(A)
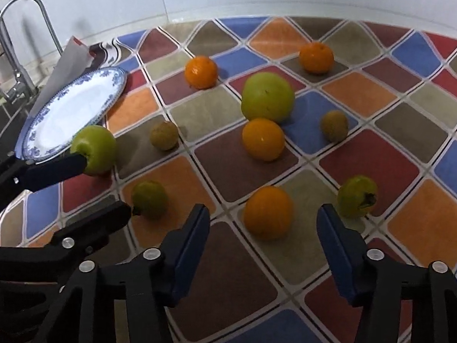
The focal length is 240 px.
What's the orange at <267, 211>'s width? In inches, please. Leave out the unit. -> 1.3
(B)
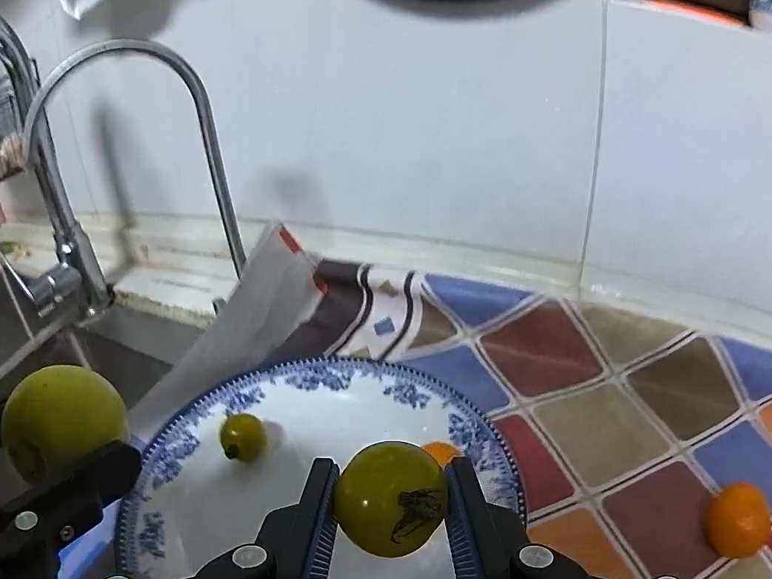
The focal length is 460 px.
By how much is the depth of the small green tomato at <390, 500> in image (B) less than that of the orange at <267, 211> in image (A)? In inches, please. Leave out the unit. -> 1.3
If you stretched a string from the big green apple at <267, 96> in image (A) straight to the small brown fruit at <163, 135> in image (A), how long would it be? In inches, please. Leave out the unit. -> 3.9
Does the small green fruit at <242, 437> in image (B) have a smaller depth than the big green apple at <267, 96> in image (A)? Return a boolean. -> false
